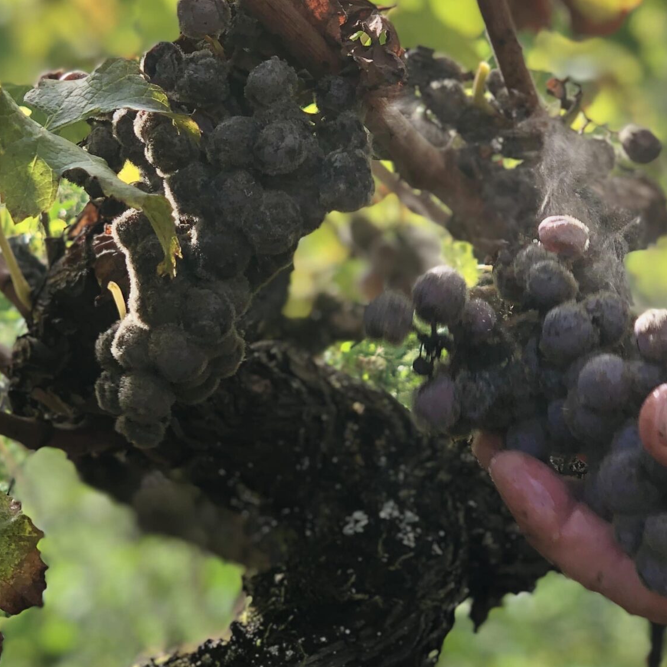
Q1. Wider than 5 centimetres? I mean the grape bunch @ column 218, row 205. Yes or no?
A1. yes

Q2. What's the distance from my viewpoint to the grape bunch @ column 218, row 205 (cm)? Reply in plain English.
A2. From the viewpoint of this photo, the grape bunch @ column 218, row 205 is 53.9 centimetres away.

